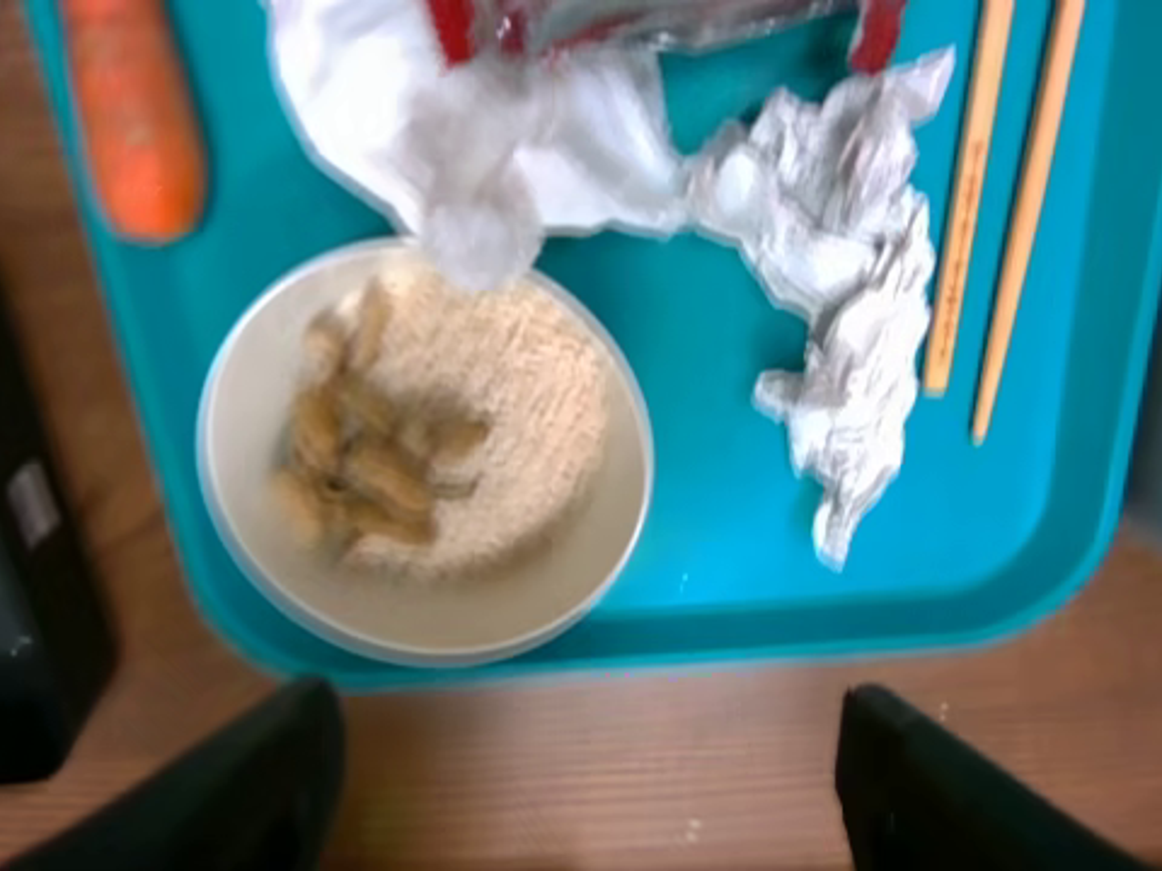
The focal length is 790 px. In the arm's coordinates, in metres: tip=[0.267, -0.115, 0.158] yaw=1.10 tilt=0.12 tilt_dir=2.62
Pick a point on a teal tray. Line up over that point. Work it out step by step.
Teal tray: pixel (986, 533)
Going straight down, the gripper lands at: (588, 393)
Error right in the image ≈ 0.137 m
Error up in the image ≈ -0.055 m
Image right, in the arm's axes = (cos(yaw), sin(yaw)) = (cos(1.10), sin(1.10)) = (0.454, 0.891)
Image up, in the arm's axes = (-sin(yaw), cos(yaw)) = (-0.891, 0.454)
Move = error right × image right + error up × image up = 0.137 × (0.454, 0.891) + (-0.055) × (-0.891, 0.454) = (0.111, 0.097) m
Goal = tip + move = (0.267, -0.115) + (0.111, 0.097) = (0.378, -0.018) m
Distance to move = √(0.111² + 0.097²) = 0.147 m
Lined up before the move (within 0.02 m)? 0.147 ≥ 0.02, so no
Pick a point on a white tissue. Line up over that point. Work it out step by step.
White tissue: pixel (802, 192)
Going straight down, the gripper lands at: (588, 393)
Error right in the image ≈ 0.058 m
Error up in the image ≈ 0.056 m
Image right, in the arm's axes = (cos(yaw), sin(yaw)) = (cos(1.10), sin(1.10)) = (0.454, 0.891)
Image up, in the arm's axes = (-sin(yaw), cos(yaw)) = (-0.891, 0.454)
Move = error right × image right + error up × image up = 0.058 × (0.454, 0.891) + 0.056 × (-0.891, 0.454) = (-0.024, 0.077) m
Goal = tip + move = (0.267, -0.115) + (-0.024, 0.077) = (0.243, -0.038) m
Distance to move = √((-0.024)² + 0.077²) = 0.081 m
Lined up before the move (within 0.02 m)? 0.081 ≥ 0.02, so no
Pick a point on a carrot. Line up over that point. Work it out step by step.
Carrot: pixel (146, 168)
Going straight down, the gripper lands at: (588, 393)
Error right in the image ≈ -0.113 m
Error up in the image ≈ 0.063 m
Image right, in the arm's axes = (cos(yaw), sin(yaw)) = (cos(1.10), sin(1.10)) = (0.454, 0.891)
Image up, in the arm's axes = (-sin(yaw), cos(yaw)) = (-0.891, 0.454)
Move = error right × image right + error up × image up = -0.113 × (0.454, 0.891) + 0.063 × (-0.891, 0.454) = (-0.107, -0.072) m
Goal = tip + move = (0.267, -0.115) + (-0.107, -0.072) = (0.160, -0.187) m
Distance to move = √((-0.107)² + (-0.072)²) = 0.129 m
Lined up before the move (within 0.02 m)? 0.129 ≥ 0.02, so no
